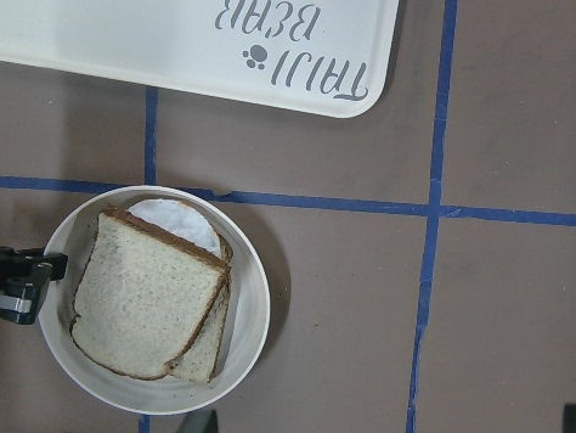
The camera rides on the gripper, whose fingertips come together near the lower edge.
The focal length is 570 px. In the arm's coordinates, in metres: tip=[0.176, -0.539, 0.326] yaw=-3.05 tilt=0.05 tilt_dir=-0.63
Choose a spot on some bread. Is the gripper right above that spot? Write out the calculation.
Bread: pixel (150, 287)
Going straight down, the gripper lands at: (374, 251)
Gap right in the picture ≈ -0.182 m
Gap up in the picture ≈ -0.020 m
Picture right, in the arm's axes = (cos(yaw), sin(yaw)) = (cos(-3.05), sin(-3.05)) = (-0.996, -0.091)
Picture up, in the arm's axes = (-sin(yaw), cos(yaw)) = (0.091, -0.996)
Move = gap right · picture right + gap up · picture up = -0.182 · (-0.996, -0.091) + (-0.020) · (0.091, -0.996) = (0.179, 0.036) m
Goal = tip + move = (0.176, -0.539) + (0.179, 0.036) = (0.355, -0.503) m
Distance to move = √(0.179² + 0.036²) = 0.183 m
Lined up (within 0.02 m)? 0.183 ≥ 0.02, so no
